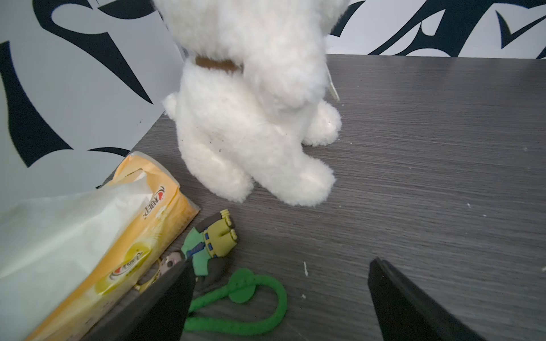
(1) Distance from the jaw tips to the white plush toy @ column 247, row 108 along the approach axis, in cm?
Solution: 6.9
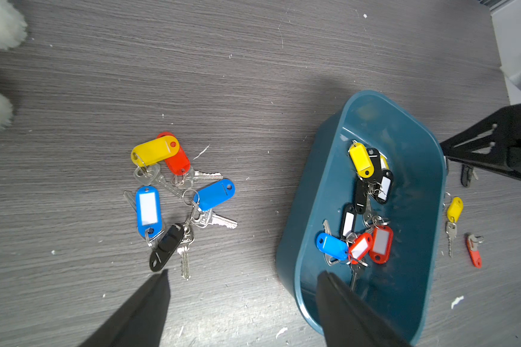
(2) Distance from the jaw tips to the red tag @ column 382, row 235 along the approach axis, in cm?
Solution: 13.9
